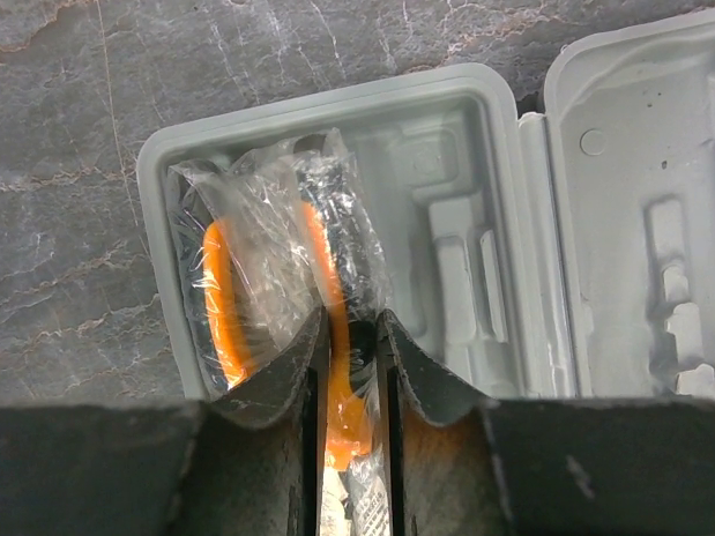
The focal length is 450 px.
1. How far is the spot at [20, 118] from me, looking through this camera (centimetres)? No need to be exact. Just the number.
17
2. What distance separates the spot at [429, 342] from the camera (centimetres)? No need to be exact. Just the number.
17
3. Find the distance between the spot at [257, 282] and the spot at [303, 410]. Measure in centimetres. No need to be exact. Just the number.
7
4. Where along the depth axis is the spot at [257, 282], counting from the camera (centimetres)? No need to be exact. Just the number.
14
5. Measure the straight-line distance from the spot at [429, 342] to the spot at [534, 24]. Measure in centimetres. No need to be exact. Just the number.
11
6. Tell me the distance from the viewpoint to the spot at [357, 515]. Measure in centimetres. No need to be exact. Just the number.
16
